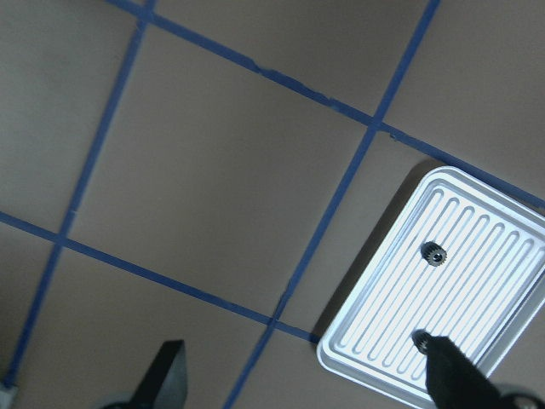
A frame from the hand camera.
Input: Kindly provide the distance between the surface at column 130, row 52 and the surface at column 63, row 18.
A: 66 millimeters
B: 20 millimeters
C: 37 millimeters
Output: A
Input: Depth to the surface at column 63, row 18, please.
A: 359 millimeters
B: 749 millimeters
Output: A
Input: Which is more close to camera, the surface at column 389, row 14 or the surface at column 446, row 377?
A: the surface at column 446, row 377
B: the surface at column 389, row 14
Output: A
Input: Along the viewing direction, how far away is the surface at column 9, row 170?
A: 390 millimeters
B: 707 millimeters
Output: A
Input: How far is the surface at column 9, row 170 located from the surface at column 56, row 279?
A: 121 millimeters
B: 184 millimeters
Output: A
